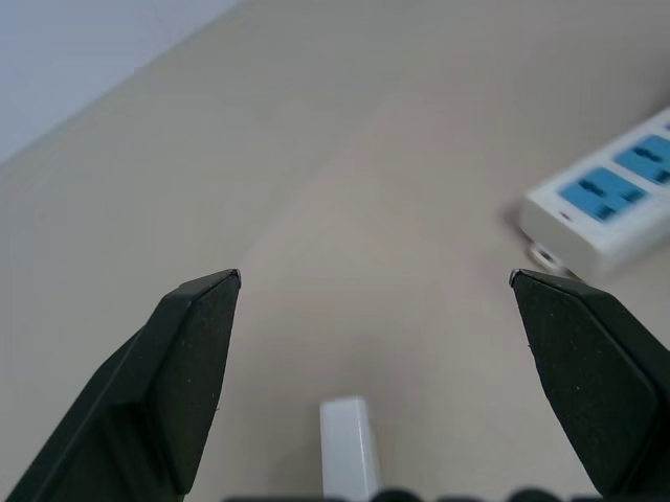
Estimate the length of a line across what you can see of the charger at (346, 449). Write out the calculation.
Real span ≈ 2.5 cm
Opposite edges: (321, 450), (375, 448)
Span in pixels = sqrt((375 - 321)^2 + (450 - 448)^2) = 54 px
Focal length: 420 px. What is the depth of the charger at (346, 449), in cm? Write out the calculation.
Depth = focal length * real span / span in pixels = 420 * 2.5 / 54 = 19.4 cm
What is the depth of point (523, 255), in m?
0.266
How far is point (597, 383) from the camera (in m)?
0.070
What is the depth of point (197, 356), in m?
0.073
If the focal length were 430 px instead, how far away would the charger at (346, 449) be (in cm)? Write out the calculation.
Depth = focal length * real span / span in pixels = 430 * 2.5 / 54 = 19.9 cm
